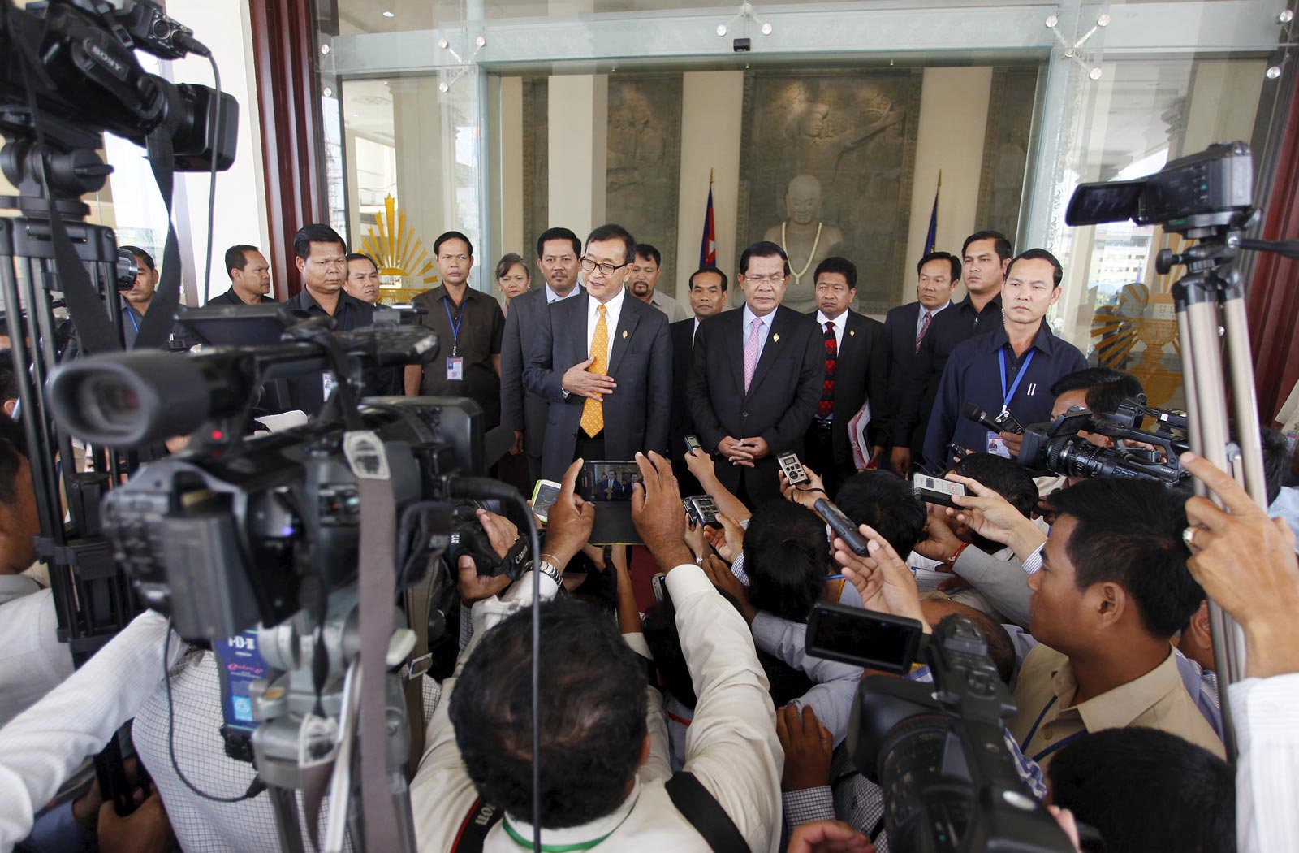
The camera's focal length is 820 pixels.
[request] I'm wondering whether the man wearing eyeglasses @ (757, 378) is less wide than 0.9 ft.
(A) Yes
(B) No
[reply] B
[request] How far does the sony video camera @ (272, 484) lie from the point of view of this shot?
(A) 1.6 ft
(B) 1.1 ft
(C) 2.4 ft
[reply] C
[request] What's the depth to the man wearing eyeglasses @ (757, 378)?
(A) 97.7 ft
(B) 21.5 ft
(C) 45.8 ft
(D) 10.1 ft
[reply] D
